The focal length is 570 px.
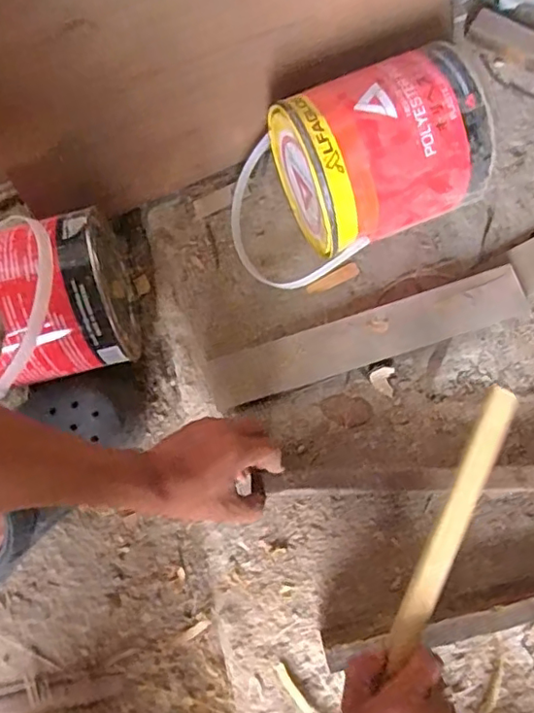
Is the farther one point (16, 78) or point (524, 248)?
point (524, 248)

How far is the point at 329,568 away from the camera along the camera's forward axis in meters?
0.544

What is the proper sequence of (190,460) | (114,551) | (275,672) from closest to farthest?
(190,460)
(275,672)
(114,551)

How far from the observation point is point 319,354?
0.580m

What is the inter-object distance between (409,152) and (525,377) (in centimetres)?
25.9

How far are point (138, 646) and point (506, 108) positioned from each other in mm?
705

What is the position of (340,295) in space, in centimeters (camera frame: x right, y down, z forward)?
(7.8, -6.4, 60.5)

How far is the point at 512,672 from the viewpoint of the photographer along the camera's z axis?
1.704 feet

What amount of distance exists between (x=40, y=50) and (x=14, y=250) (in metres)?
0.173

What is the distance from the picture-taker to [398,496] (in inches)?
21.81

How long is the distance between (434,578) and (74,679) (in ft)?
1.201

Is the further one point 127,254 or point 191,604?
point 127,254

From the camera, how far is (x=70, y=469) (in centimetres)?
39.2

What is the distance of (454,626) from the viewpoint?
0.493 metres

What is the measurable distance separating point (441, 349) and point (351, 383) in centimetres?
10.0

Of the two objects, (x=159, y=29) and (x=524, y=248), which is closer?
(x=159, y=29)

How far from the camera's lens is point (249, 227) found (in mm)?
622

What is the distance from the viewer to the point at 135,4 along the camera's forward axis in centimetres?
48.7

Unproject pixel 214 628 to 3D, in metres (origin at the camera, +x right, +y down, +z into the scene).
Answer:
(-0.052, 0.266, 0.557)

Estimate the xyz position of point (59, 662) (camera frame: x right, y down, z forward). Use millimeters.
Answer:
(-204, 301, 561)

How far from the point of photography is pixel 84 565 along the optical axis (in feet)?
1.910

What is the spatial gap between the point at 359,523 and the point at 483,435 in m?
0.159

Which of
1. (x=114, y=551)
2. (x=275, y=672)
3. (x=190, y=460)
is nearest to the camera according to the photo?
(x=190, y=460)
